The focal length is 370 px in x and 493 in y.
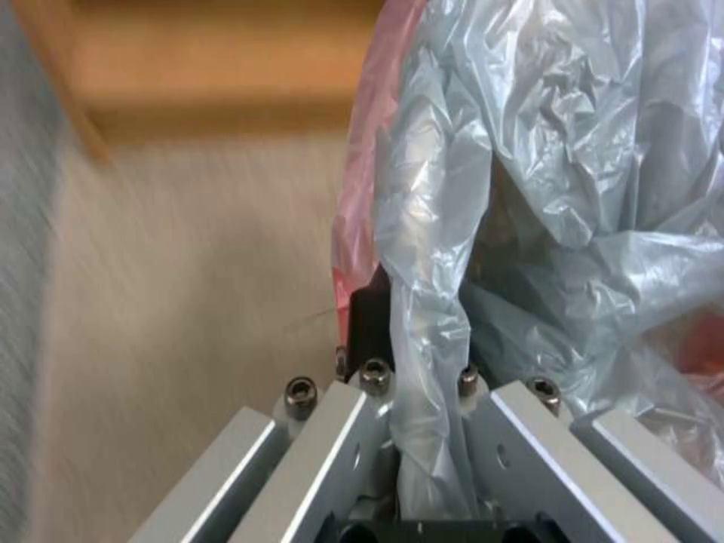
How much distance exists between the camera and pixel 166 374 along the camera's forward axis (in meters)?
0.317

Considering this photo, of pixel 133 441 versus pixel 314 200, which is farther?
pixel 314 200

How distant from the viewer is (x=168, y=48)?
0.345m

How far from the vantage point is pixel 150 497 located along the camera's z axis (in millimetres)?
286

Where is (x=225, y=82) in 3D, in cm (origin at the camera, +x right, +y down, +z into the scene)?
(-13.1, -13.5, 34.8)

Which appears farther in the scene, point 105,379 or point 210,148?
point 210,148

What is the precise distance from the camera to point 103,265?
1.096 feet

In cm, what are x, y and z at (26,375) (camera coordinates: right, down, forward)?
(-27.4, 6.3, 29.6)

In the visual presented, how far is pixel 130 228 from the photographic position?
1.146 feet

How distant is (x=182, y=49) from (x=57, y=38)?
9.5cm

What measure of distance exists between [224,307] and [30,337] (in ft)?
0.506

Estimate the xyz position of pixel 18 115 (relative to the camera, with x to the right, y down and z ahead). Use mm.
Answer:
(-343, -117, 363)

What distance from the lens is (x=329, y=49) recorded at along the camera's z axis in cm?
39.2

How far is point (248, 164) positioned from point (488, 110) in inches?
12.80

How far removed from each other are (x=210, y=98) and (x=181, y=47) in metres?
0.052

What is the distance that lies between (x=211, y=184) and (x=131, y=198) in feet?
0.245

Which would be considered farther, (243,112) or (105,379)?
(243,112)

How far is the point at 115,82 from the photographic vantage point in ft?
1.051

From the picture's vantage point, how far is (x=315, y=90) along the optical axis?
14.60 inches

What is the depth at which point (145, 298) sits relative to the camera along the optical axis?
0.333 meters

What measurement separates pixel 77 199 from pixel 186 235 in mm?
104
